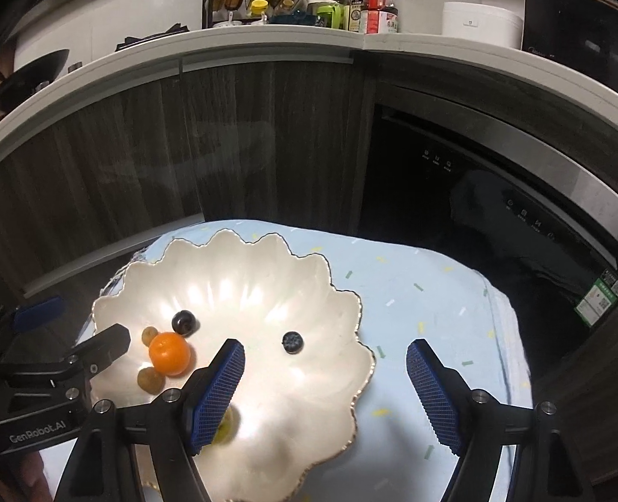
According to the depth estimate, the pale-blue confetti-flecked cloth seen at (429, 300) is 12.0 inches from the camera.
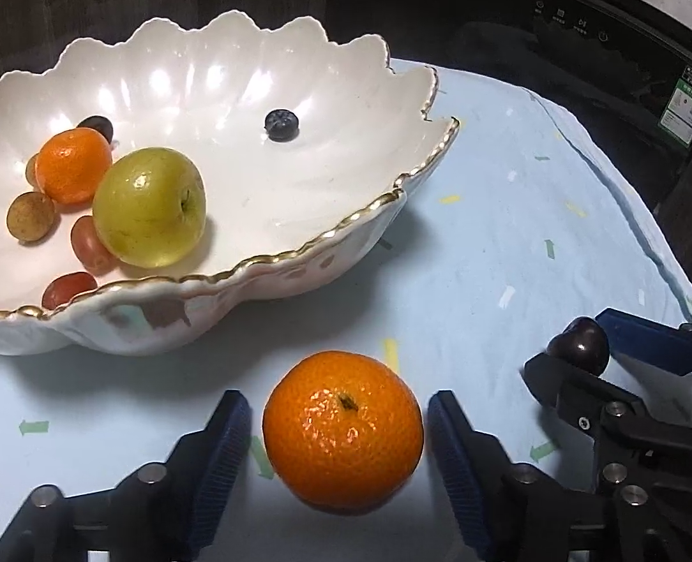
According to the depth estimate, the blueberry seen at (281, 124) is 8.7 inches from the camera.
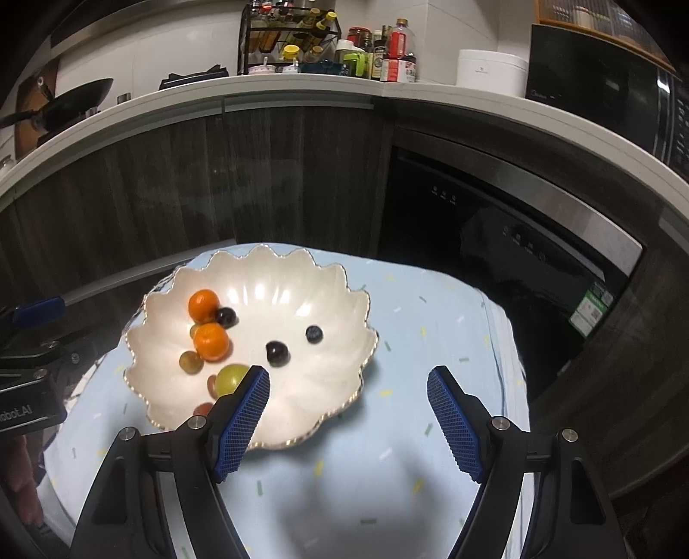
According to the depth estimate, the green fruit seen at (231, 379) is 8.7 inches from the camera.
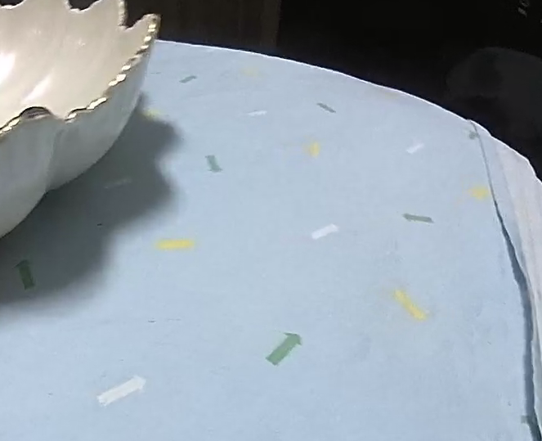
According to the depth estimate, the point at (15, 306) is 6.1 inches from the camera.
